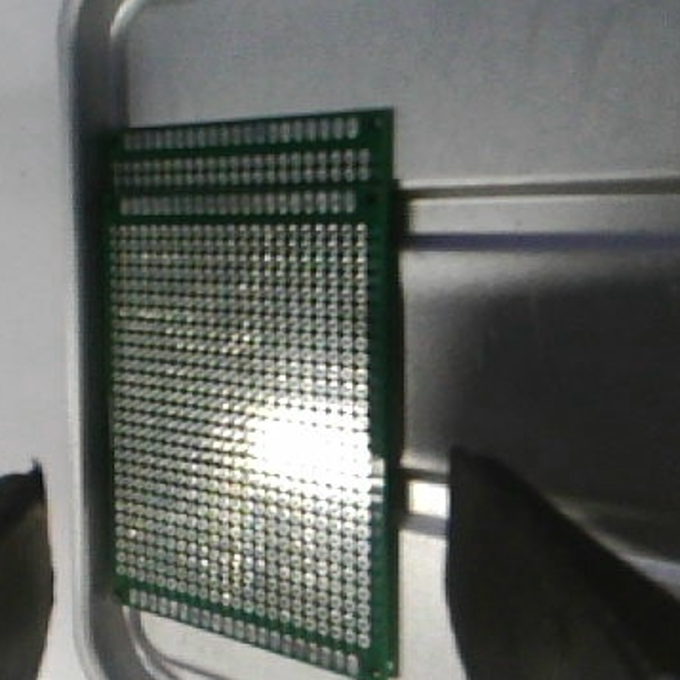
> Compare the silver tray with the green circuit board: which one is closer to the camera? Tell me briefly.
The silver tray is nearer the lens.
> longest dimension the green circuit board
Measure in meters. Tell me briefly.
I'd say 0.093 meters.
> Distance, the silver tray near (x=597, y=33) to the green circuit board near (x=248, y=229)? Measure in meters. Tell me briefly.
That's roughly 0.063 meters.
